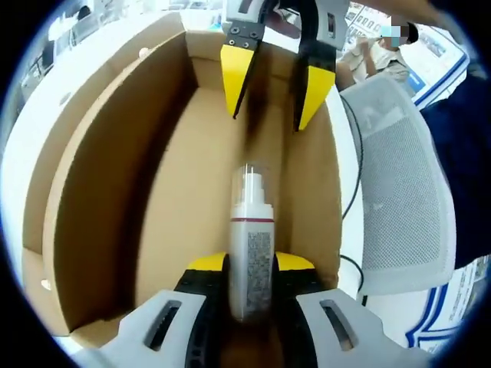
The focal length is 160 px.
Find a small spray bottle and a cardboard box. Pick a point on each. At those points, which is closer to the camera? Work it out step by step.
Small spray bottle: at (251, 252), depth ≈ 9.9 cm
Cardboard box: at (139, 206), depth ≈ 12.3 cm
Comparison: 9.9 < 12.3
Answer: small spray bottle
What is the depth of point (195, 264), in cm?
8.3
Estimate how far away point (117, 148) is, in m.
0.087
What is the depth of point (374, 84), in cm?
24.1
